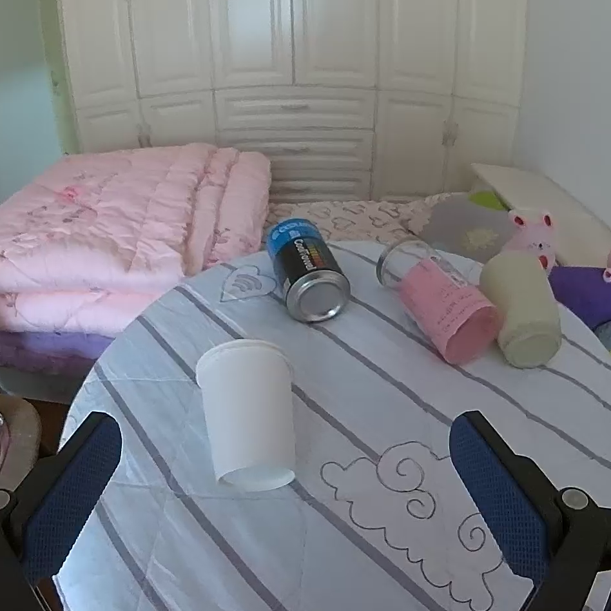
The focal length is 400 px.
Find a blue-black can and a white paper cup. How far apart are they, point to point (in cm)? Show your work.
Blue-black can: at (310, 279), depth ≈ 35.7 cm
White paper cup: at (243, 378), depth ≈ 26.1 cm
Gap in the image plane ≈ 8.7 cm
Depth gap = 35.7 − 26.1 = 9.6 cm
Distance = √(gap in the image plane² + depth gap²) = √(8.7² + 9.6²) = 13.0 cm
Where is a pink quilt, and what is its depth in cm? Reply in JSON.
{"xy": [103, 232], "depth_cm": 90.1}
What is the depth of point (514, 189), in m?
1.321
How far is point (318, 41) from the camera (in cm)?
155.0
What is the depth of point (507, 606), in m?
0.161
